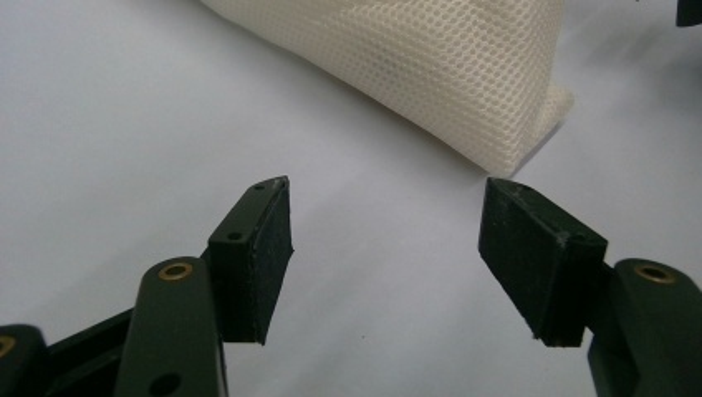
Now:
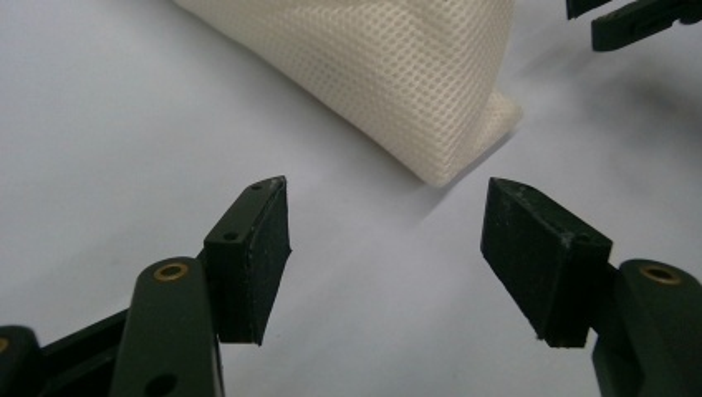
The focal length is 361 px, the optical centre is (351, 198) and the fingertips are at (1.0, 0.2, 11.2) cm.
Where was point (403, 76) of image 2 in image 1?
[467, 66]
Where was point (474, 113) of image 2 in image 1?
[538, 98]
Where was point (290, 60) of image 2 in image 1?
[346, 59]
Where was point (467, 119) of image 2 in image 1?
[533, 105]
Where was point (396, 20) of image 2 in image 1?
[458, 10]
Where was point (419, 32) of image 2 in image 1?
[482, 20]
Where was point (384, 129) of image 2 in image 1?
[448, 121]
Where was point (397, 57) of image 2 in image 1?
[460, 47]
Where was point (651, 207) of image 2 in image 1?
out of view
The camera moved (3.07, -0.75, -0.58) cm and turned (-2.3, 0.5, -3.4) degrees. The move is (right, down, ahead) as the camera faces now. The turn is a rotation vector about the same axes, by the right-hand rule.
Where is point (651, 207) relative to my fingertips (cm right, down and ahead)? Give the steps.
In image 1: out of view, so can't triangulate
Depth ≈ 24.1 cm
Right of the camera ≈ 20.3 cm
Down from the camera ≈ 0.6 cm
From the fingertips = (right, down, depth) − fingertips = (20.3, 0.6, 24.1) − (1.0, 0.2, 11.2) = (19.3, 0.4, 12.9) cm
If I closed now, would that point be between the fingertips? no
